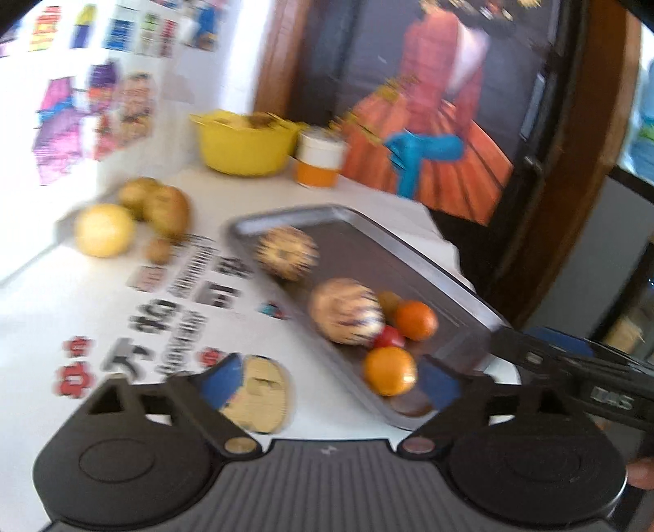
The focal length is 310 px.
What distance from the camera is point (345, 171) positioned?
2.798 ft

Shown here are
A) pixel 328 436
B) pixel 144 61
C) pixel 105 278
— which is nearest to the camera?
pixel 328 436

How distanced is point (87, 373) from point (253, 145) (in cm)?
40.5

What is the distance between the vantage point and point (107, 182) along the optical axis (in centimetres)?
28.2

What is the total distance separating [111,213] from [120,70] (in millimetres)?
183

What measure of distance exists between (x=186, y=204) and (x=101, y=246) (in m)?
0.100

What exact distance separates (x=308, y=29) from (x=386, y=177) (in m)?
0.501

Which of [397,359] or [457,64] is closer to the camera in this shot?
[397,359]

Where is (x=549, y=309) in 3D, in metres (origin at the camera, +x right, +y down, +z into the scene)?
(0.627, 0.071, 0.696)

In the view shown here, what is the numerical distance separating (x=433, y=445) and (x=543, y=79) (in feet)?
3.650

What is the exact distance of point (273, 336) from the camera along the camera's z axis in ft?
0.747

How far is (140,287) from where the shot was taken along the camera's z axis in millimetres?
229

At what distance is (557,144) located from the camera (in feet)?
2.314

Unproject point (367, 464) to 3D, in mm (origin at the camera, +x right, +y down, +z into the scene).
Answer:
(8, 36, 53)

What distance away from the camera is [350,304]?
0.215 meters

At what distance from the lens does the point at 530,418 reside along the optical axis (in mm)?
60

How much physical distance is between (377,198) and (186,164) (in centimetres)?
37.4

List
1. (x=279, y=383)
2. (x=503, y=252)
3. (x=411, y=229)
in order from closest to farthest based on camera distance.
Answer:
(x=279, y=383) → (x=411, y=229) → (x=503, y=252)

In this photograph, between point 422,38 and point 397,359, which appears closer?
point 397,359

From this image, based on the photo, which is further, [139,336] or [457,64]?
[457,64]

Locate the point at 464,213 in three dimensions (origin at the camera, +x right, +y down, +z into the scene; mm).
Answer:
(449, -234, 920)

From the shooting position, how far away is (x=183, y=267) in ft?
0.877

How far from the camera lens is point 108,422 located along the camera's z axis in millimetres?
56
